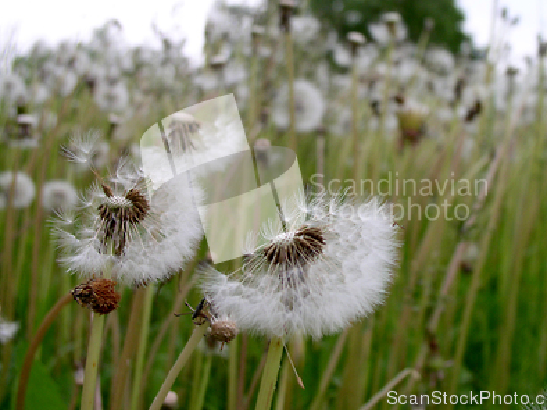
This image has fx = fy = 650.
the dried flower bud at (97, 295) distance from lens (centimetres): 14.5
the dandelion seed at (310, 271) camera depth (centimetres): 15.9
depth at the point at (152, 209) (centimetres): 16.9
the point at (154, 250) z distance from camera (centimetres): 16.5
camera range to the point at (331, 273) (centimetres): 16.3
